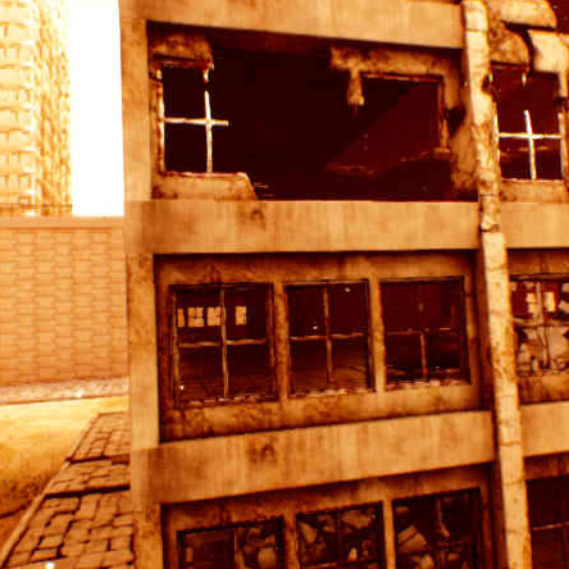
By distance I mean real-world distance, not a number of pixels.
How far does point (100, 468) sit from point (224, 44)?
21893 mm

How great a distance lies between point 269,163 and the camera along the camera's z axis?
11.4 metres

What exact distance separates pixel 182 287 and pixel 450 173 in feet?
15.0

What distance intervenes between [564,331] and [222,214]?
899 centimetres

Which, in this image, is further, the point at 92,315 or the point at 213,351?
the point at 92,315

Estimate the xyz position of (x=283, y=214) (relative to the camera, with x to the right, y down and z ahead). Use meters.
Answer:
(-0.03, -0.93, 5.45)

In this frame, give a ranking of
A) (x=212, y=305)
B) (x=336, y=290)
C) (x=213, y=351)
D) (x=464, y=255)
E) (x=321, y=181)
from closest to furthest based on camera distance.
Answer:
1. (x=464, y=255)
2. (x=321, y=181)
3. (x=213, y=351)
4. (x=336, y=290)
5. (x=212, y=305)

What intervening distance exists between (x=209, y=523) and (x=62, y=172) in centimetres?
7810

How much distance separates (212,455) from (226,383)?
877mm

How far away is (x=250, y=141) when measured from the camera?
9.79 metres

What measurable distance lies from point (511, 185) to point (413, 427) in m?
3.97

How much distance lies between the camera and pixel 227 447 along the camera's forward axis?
5.04 meters

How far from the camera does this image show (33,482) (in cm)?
1990

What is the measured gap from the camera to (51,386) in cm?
4110

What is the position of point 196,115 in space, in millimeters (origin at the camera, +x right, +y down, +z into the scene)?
(-1831, -3463, 8269)

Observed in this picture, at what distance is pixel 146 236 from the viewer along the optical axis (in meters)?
4.92

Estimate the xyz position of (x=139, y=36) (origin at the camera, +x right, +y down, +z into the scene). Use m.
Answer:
(-1.87, -3.16, 5.05)

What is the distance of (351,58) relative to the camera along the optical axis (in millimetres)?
6050

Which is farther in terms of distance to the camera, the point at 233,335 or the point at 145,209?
the point at 233,335

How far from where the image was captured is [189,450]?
4899mm

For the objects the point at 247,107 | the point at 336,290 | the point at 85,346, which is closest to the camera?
the point at 247,107

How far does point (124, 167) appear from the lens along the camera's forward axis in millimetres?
4897

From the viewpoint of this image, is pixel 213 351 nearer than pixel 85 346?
Yes
